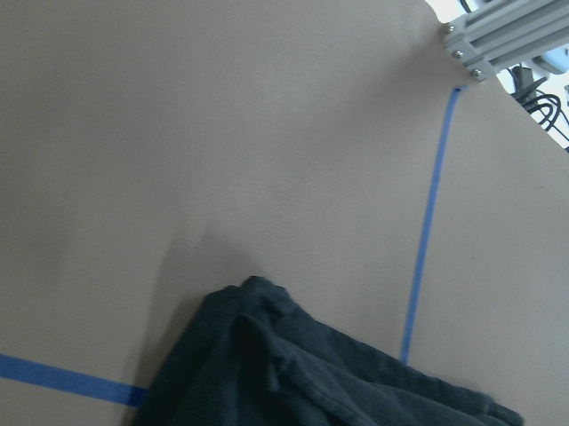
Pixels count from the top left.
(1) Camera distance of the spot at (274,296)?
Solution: 25.0 cm
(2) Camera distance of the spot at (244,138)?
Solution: 28.4 cm
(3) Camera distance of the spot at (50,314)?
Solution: 21.0 cm
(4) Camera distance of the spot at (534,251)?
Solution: 47.3 cm
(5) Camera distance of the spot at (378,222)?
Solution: 34.4 cm
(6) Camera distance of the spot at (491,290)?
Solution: 41.8 cm
